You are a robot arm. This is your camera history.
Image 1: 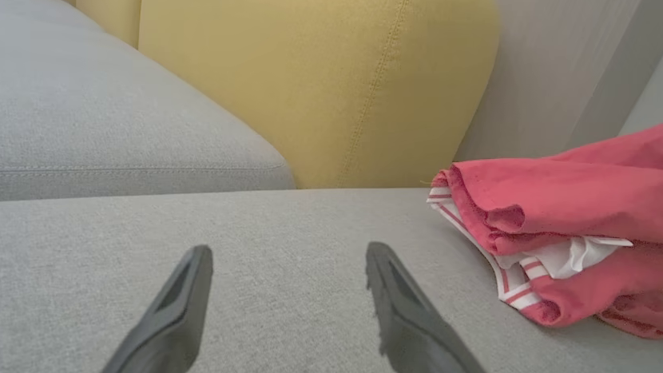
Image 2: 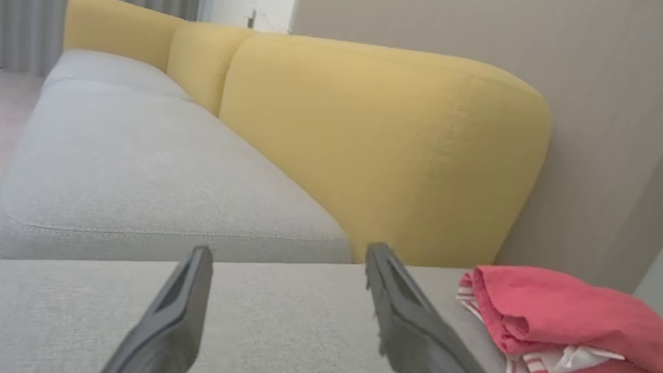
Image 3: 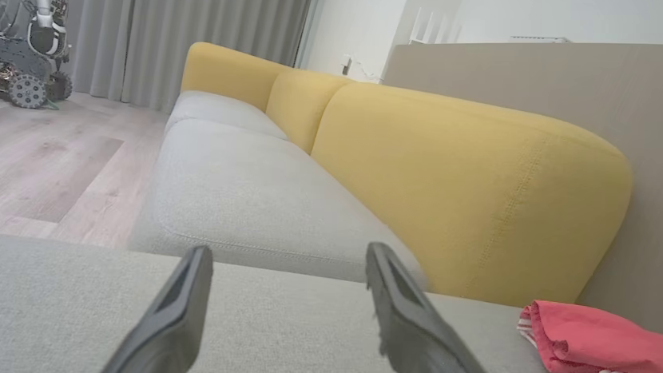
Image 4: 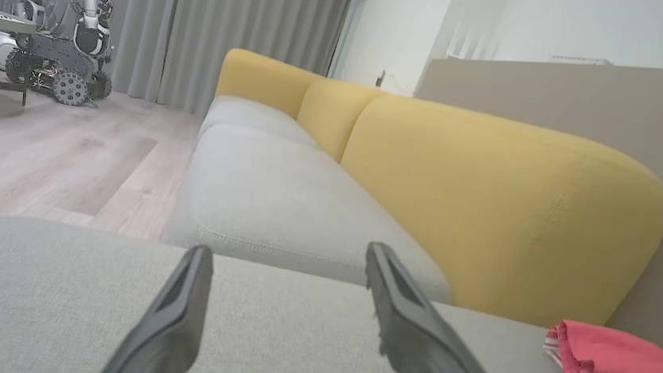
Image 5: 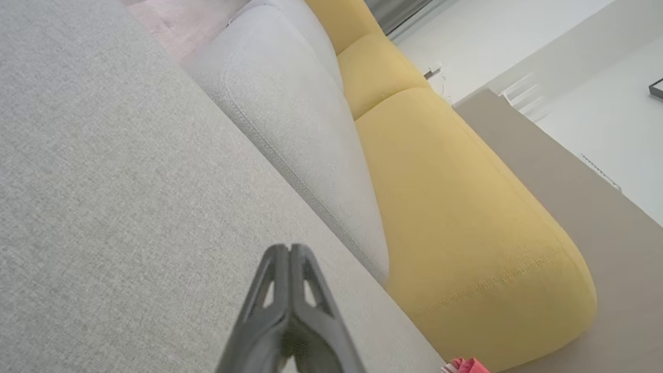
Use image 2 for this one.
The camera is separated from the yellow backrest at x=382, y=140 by 749 mm.
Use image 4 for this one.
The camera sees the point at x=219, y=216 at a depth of 686 mm.
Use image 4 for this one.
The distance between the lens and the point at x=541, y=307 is 785 mm.
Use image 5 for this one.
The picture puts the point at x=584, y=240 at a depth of 1090 mm.
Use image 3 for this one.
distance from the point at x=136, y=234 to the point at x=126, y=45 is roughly 3124 mm
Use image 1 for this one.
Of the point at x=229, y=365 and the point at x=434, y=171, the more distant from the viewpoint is the point at x=434, y=171.
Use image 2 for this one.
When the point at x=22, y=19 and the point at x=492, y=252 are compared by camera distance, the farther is the point at x=22, y=19.
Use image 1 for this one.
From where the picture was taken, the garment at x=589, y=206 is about 293 mm away.
